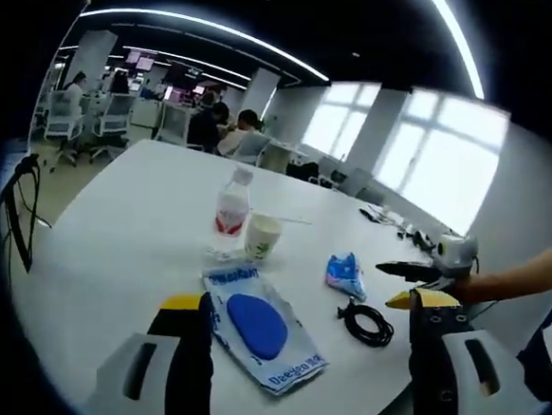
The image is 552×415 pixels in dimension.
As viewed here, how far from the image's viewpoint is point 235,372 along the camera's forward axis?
177 millimetres

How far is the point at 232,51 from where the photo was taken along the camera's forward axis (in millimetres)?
4174

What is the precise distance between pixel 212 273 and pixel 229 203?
0.115 metres

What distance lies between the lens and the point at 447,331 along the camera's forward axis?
0.048 meters

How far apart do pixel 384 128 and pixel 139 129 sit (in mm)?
5156

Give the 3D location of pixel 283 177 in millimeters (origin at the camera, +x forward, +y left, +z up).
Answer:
(1203, -42, 182)

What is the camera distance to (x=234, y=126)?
6.898ft

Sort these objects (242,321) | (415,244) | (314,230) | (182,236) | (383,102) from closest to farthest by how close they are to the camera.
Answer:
(242,321) → (182,236) → (314,230) → (415,244) → (383,102)

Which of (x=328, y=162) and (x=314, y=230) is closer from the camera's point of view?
(x=314, y=230)

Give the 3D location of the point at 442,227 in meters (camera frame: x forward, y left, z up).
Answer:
(1.269, -1.400, -0.171)

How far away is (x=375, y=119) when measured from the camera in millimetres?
2866

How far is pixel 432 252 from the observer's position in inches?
37.75

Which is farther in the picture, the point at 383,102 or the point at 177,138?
the point at 383,102

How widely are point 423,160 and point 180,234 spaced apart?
284.8cm

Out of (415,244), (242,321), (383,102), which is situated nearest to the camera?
(242,321)

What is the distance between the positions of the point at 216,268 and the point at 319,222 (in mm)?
488

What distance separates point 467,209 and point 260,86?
578.6 centimetres

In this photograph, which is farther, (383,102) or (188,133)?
(383,102)

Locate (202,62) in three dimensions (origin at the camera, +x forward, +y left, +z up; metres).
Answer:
(4.613, 2.406, 4.320)

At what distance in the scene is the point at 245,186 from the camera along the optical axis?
326mm

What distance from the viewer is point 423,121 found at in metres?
2.118

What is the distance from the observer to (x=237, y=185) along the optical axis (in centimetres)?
31.9

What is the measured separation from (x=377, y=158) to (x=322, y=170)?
3.071ft
